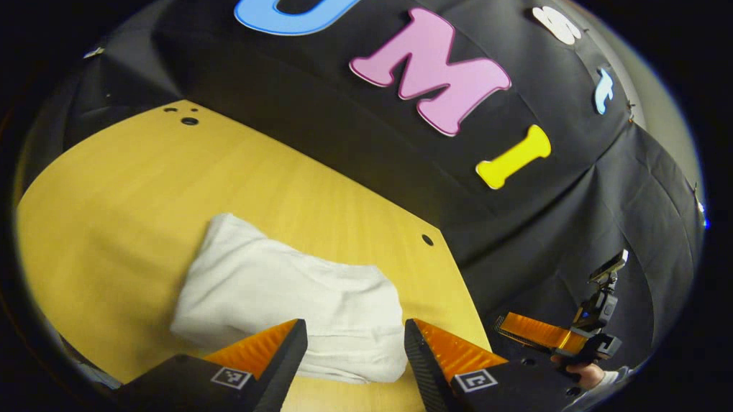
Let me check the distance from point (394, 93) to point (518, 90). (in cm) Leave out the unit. 37.2
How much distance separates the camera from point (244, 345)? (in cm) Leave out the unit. 8.6
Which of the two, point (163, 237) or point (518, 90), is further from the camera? point (518, 90)
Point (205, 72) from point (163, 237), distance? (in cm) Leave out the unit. 55.3
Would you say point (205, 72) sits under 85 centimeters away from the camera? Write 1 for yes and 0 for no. 1
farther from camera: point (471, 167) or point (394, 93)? point (471, 167)
